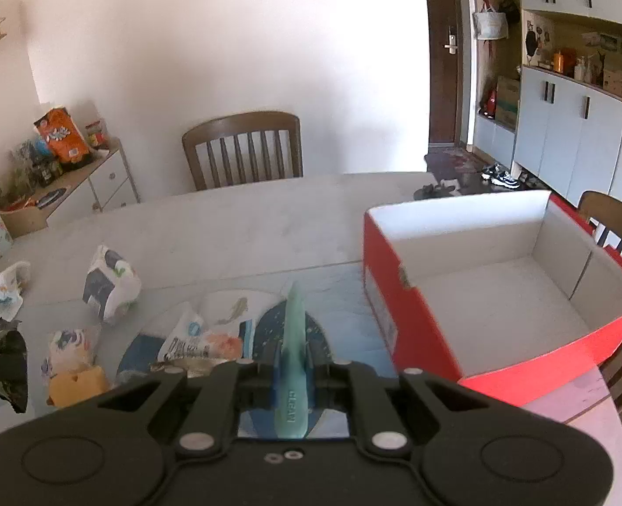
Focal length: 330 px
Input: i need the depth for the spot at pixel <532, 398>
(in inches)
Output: 9.2 inches from the camera.
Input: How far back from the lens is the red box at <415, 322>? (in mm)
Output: It's 238 millimeters away.
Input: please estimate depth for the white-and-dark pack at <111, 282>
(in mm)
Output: The white-and-dark pack at <111, 282> sits about 357 millimeters away.
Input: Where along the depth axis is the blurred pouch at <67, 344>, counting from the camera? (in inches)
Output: That's 11.2 inches.
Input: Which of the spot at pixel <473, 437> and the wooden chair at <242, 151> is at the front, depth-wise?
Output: I'd say the spot at pixel <473, 437>.
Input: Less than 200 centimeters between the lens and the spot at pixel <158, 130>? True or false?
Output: true
